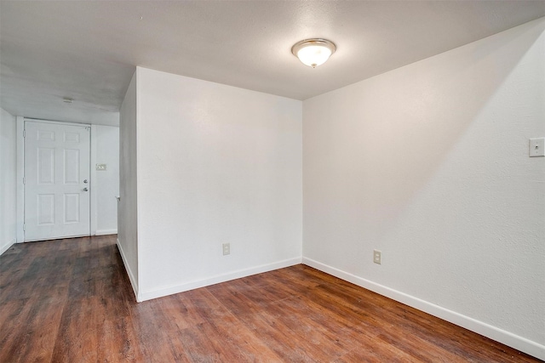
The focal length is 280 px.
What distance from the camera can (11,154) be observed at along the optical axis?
176 inches

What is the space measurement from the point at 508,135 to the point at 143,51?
2.75 metres

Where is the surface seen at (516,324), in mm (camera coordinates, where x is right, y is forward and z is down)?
(1623, 1843, 951)

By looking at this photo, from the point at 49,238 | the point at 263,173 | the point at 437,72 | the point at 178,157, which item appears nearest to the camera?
the point at 437,72

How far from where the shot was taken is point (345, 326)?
2.11 meters

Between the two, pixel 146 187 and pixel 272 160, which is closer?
pixel 146 187

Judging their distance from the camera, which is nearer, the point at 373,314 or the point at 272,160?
the point at 373,314

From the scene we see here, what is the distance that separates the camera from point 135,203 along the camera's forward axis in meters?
2.63

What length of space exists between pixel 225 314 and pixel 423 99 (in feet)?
8.12

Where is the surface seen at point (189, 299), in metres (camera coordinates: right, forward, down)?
(-0.77, 2.59, 1.10)

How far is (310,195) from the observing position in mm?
3555

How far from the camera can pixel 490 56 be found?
1.97 m

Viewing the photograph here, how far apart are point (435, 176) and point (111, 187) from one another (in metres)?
5.52

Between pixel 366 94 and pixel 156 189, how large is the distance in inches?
89.9

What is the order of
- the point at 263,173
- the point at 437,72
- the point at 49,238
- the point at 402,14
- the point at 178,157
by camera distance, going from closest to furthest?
the point at 402,14 → the point at 437,72 → the point at 178,157 → the point at 263,173 → the point at 49,238

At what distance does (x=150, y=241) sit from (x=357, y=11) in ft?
8.12

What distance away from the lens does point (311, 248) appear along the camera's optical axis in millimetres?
3555

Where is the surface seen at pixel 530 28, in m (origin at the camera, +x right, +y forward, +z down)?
(1.66, 1.79, -0.99)

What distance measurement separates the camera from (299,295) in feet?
8.80

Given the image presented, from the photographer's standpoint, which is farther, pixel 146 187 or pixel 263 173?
pixel 263 173

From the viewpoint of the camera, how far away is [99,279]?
3.09m

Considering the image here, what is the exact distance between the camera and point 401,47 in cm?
213

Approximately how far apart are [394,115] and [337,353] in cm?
204
